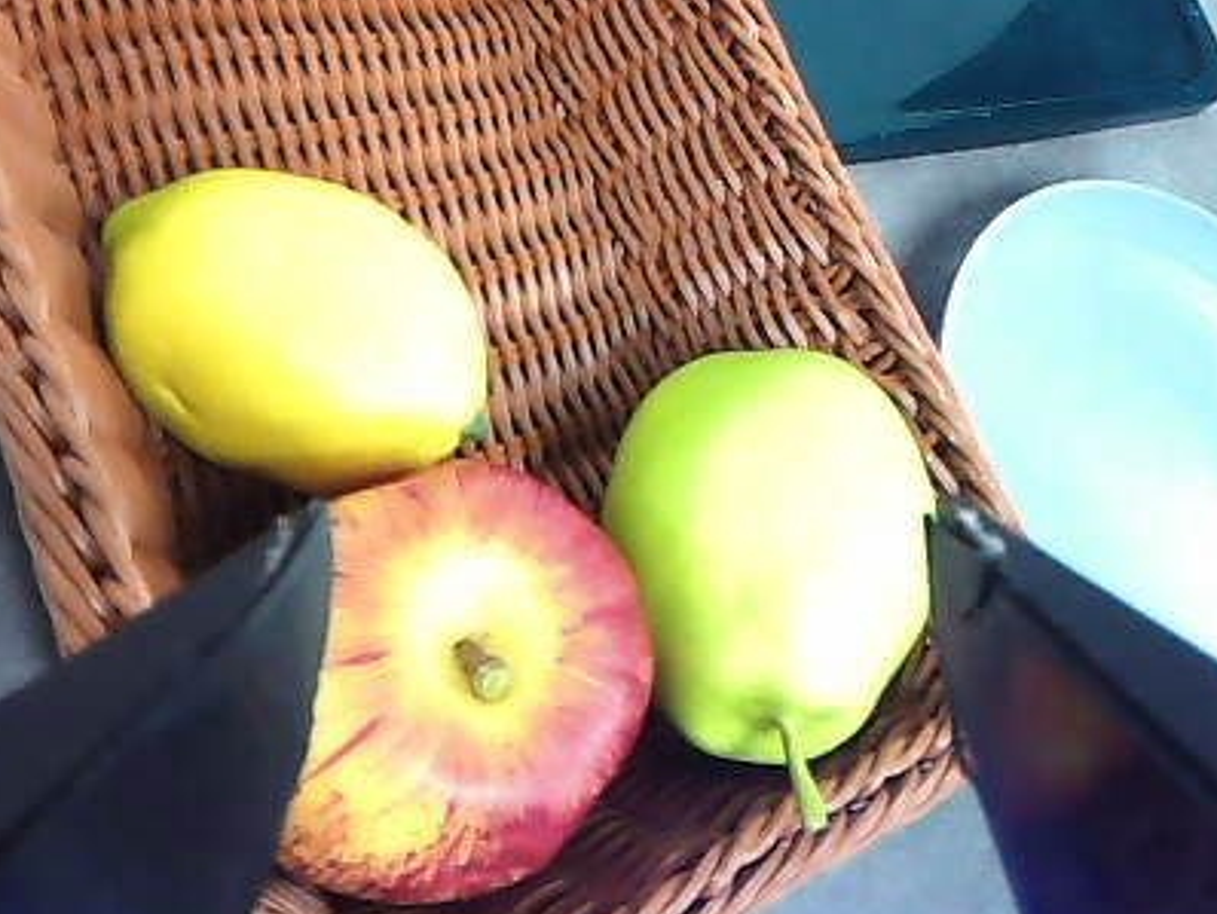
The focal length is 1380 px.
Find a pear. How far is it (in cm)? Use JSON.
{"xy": [781, 536], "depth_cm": 25.7}
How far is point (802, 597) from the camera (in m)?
0.252
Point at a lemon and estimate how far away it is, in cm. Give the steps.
Location: (298, 328)
Edge pixels: (105, 330), (484, 330)
Span in the image = 484 - 105 = 379 px
Real span ≈ 7.0 cm
Depth = focal length · real span / span in the image = 1380 · 7.0 / 379 = 25.5 cm
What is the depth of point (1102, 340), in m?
0.448
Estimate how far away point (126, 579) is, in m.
0.219
